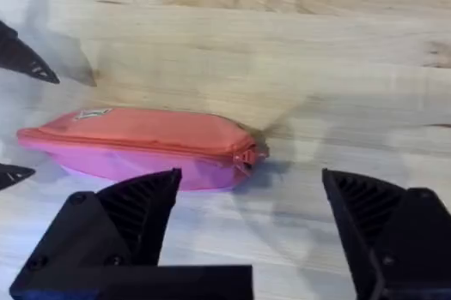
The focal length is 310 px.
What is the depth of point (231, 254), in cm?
37.1
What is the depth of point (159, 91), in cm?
36.6
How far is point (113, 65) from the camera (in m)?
0.371
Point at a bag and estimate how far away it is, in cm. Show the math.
Pixel: (142, 150)
Opposite edges: (17, 135), (263, 158)
Apparent span = sqrt((263 - 17)^2 + (158 - 135)^2) = 247 px
Real span ≈ 25.7 cm
Depth = focal length * real span / apparent span = 310 * 25.7 / 247 = 32.3 cm
